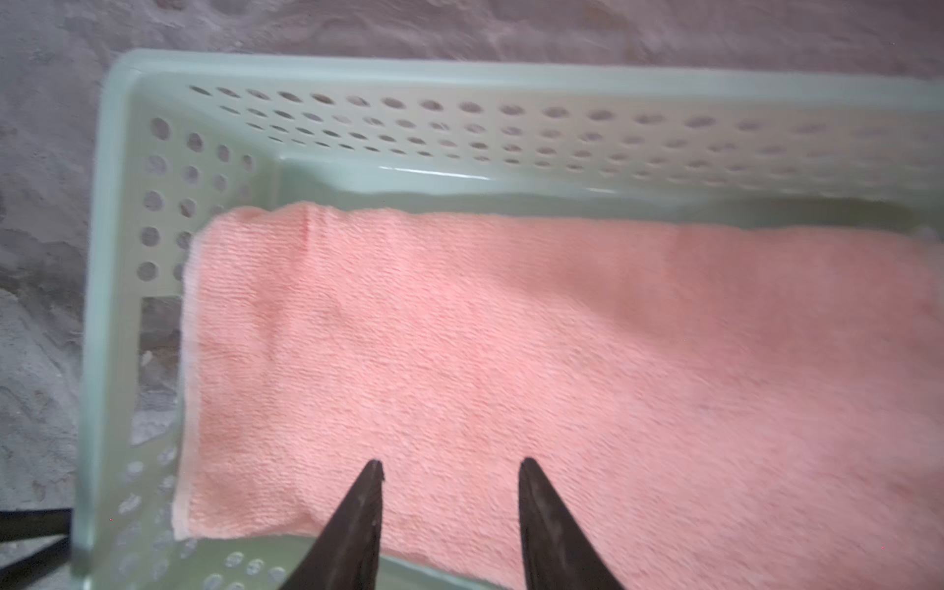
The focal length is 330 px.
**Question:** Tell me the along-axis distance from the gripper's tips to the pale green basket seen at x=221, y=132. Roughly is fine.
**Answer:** 129 mm

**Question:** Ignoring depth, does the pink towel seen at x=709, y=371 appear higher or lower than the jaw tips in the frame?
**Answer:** higher

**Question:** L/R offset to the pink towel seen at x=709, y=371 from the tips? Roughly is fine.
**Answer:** 112 mm to the right

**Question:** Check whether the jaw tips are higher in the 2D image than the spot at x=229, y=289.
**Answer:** no

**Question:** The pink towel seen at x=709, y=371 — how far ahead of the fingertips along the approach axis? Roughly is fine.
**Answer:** 48 mm

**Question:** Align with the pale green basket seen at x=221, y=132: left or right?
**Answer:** left

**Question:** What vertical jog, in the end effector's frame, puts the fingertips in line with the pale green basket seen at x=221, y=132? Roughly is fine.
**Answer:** 79 mm up

